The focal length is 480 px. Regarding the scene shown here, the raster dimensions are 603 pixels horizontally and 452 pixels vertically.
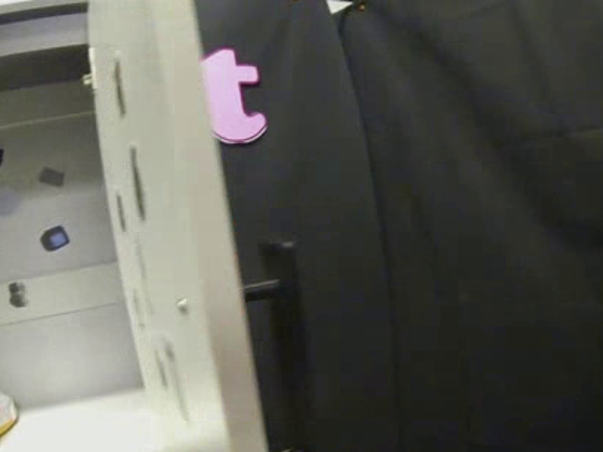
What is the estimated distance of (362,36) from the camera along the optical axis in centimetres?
118.9

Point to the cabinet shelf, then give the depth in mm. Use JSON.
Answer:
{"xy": [59, 446], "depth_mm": 458}

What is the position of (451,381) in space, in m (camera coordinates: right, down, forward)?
(0.365, 0.403, 1.052)

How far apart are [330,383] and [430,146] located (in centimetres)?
66.4

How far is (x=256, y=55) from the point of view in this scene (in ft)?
3.603

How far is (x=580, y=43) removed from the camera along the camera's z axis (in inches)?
28.08

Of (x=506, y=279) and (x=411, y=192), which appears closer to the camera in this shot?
(x=506, y=279)

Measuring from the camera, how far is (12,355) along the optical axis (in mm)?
623

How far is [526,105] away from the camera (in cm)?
85.0

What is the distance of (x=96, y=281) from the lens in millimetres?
698

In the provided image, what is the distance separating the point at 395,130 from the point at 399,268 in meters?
0.381

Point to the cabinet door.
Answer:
(170, 203)

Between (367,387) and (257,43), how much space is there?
0.989 metres

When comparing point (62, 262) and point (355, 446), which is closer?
point (62, 262)

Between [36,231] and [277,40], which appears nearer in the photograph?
[36,231]

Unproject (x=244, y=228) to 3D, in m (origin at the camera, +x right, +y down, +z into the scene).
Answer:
(-0.120, 0.004, 1.027)

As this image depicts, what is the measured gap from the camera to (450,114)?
3.334 feet

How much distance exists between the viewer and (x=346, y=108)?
46.04 inches

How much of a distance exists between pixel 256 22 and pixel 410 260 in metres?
0.762
